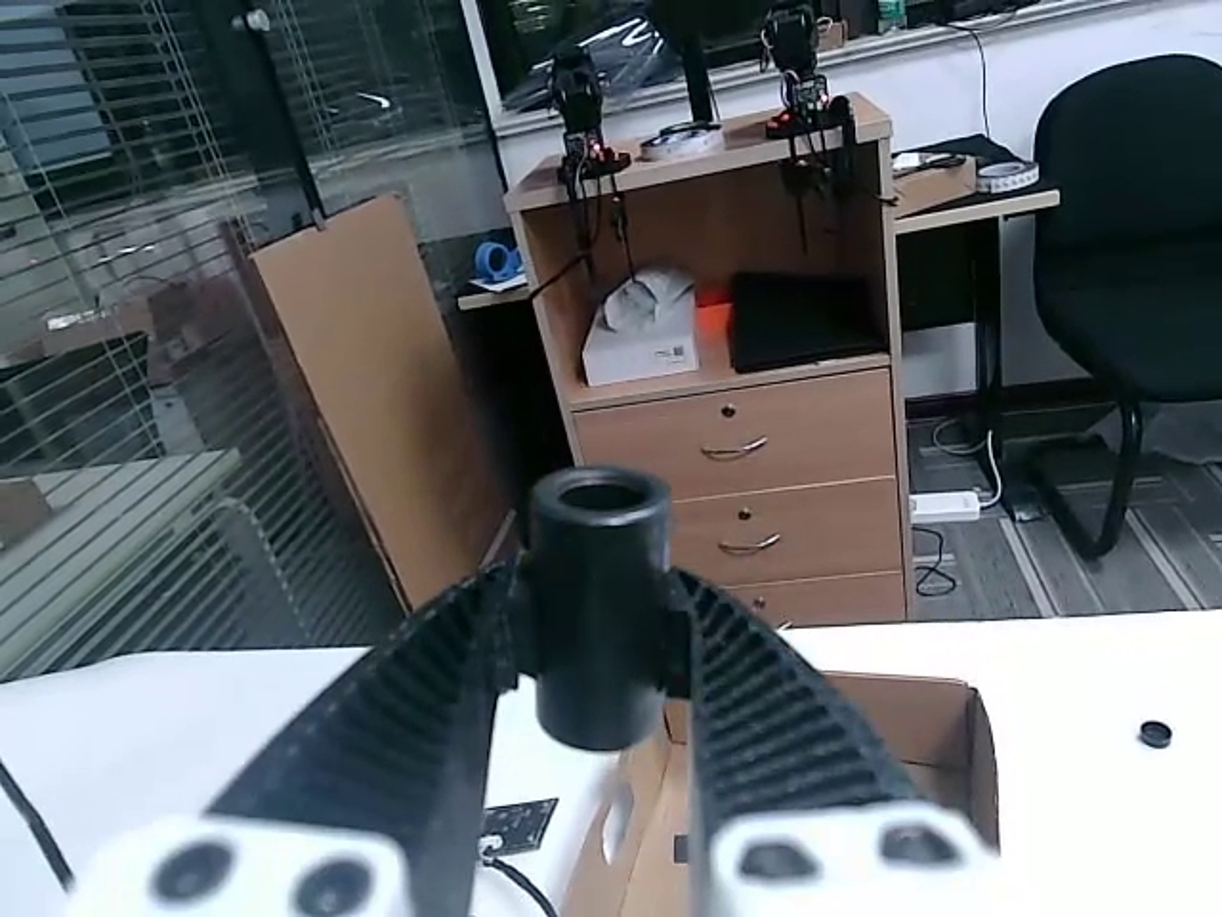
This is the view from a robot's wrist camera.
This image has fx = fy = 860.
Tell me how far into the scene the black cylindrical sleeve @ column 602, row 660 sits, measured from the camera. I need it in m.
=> About 0.133 m
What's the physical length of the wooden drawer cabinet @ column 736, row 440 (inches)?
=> About 22.2 in
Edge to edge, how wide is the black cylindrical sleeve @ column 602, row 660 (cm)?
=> About 2.0 cm
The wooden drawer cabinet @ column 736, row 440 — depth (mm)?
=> About 1587 mm
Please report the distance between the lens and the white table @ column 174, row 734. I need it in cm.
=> About 69.5 cm
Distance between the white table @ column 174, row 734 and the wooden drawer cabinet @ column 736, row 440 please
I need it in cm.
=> About 108.7 cm
